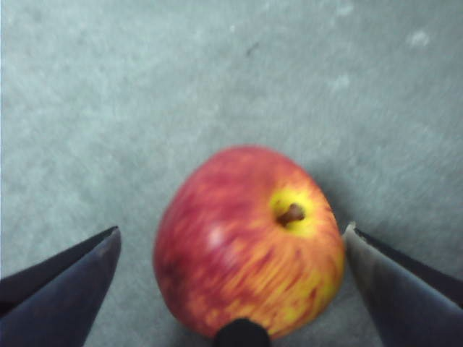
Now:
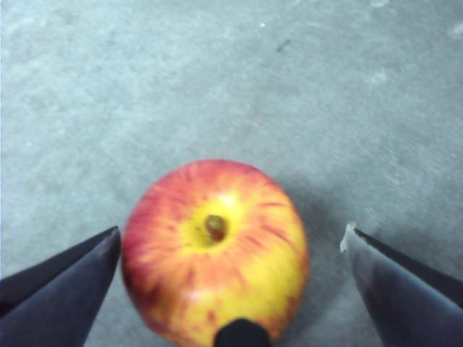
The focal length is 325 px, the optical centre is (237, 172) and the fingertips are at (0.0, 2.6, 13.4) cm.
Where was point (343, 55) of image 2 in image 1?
[308, 60]
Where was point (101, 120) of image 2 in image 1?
[68, 120]
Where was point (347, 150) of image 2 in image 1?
[310, 150]
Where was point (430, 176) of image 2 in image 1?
[386, 175]
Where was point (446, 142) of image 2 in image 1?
[402, 143]
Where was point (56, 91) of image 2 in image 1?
[23, 90]
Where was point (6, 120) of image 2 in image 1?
out of view
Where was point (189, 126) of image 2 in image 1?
[158, 126]
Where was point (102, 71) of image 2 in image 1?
[70, 70]
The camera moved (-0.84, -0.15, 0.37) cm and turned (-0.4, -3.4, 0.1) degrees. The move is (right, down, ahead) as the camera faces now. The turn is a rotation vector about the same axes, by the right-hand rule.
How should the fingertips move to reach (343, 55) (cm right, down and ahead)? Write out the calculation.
Match in image 1: (308, 60)
Lens distortion: small, but the point shifts too little to triangulate reliably
Depth ≈ 23.2 cm
Right of the camera = (x − centre x) × depth / focal length = (343 − 237) × 23.2 / 325 = 7.6 cm
Down from the camera = (y − centre y) × depth / focal length = (55 − 172) × 23.2 / 325 = -8.4 cm
Offset = (right, down, depth) − fingertips = (7.6, -8.4, 23.2) − (0.0, 2.6, 13.4) = (7.6, -11.0, 9.8) cm
Between the fingers? no
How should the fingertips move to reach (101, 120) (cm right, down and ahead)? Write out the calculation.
Match in image 1: (68, 120)
Lens distortion: small
With the camera's turn undone = (68, 120) rotated by (0.4, 3.4, -0.1) degrees = (92, 119)
Parallax in x = 92 − 101 = -9 px, too small to triangulate
Depth ≈ 24.9 cm
Right of the camera = (x − centre x) × depth / focal length = (101 − 237) × 24.9 / 325 = -10.4 cm
Down from the camera = (y − centre y) × depth / focal length = (120 − 172) × 24.9 / 325 = -4.0 cm
Offset = (right, down, depth) − fingertips = (-10.4, -4.0, 24.9) − (0.0, 2.6, 13.4) = (-10.4, -6.6, 11.5) cm
Between the fingers? no
